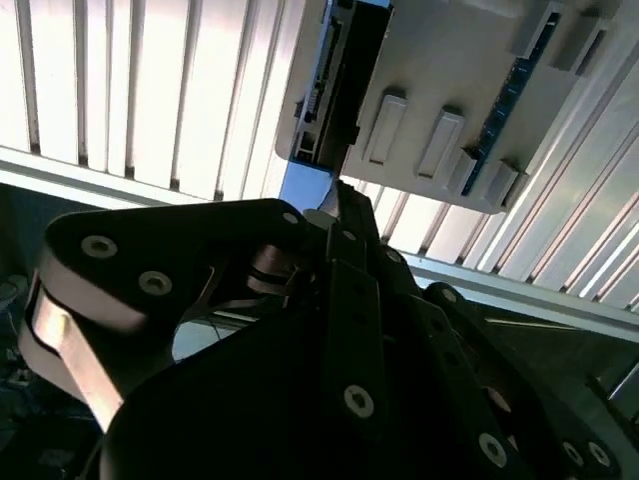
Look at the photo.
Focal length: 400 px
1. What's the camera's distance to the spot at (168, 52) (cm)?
Around 29.3 centimeters
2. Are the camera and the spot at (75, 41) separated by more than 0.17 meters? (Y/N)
Y
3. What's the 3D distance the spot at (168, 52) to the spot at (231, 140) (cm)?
Around 7.8 centimeters
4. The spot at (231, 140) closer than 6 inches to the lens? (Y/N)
N
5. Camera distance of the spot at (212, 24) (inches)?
Around 11.1 inches
